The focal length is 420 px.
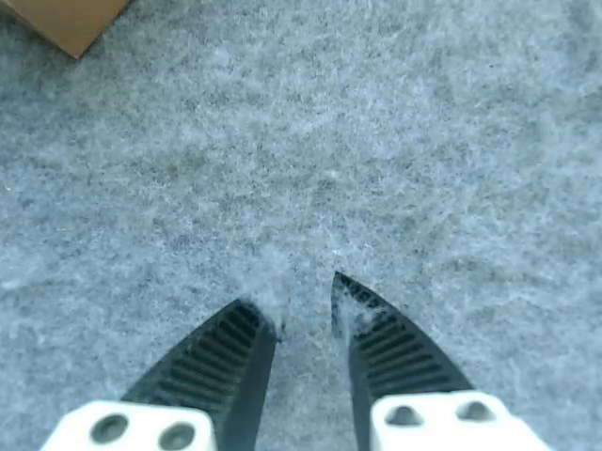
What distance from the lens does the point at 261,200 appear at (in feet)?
0.450

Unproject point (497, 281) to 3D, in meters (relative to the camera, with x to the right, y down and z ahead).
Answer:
(0.060, 0.017, 0.130)

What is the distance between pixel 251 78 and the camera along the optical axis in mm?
140

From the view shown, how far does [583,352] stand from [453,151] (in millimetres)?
72

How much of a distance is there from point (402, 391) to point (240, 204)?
0.251ft

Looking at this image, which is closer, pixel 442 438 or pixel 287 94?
pixel 442 438

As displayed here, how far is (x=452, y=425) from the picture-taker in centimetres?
7.3

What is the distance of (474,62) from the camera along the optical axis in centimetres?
13.5

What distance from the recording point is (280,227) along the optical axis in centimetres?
13.6

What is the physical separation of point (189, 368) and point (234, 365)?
10 millimetres

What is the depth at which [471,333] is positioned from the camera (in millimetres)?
130

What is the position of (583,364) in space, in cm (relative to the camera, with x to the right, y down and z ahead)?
(8.4, 4.2, 12.7)

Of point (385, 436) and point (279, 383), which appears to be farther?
point (279, 383)

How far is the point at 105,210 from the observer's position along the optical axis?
0.463 feet

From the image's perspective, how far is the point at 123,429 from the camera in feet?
0.240

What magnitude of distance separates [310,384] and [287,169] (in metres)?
0.068

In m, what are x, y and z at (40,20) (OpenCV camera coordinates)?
(-0.076, -0.060, 0.124)

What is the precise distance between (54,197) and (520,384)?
0.524ft

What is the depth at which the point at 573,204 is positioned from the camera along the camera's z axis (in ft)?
0.426

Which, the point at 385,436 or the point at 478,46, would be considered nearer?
the point at 385,436

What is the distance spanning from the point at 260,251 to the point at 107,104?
7.2 cm
